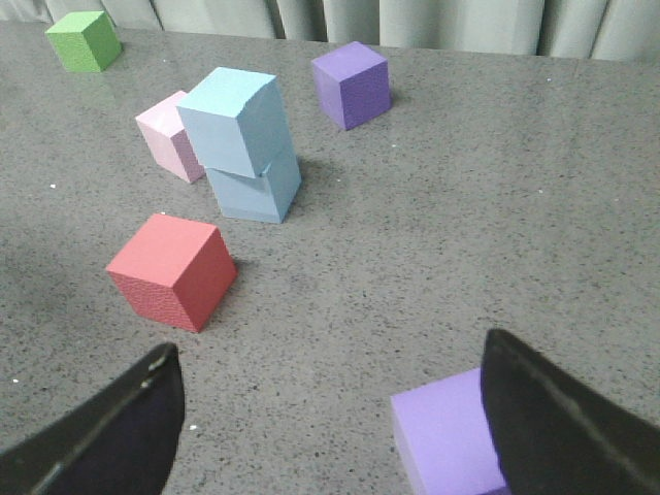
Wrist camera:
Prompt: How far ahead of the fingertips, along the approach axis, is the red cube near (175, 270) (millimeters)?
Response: 233 mm.

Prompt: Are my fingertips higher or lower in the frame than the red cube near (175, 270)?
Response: Lower.

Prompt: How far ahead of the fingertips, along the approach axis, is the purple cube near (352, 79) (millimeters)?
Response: 442 mm.

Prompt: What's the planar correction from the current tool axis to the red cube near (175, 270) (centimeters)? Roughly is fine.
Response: 11 cm to the left, then 8 cm down.

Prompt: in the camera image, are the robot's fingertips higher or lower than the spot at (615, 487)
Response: Higher.

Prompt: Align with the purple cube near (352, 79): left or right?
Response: Right.

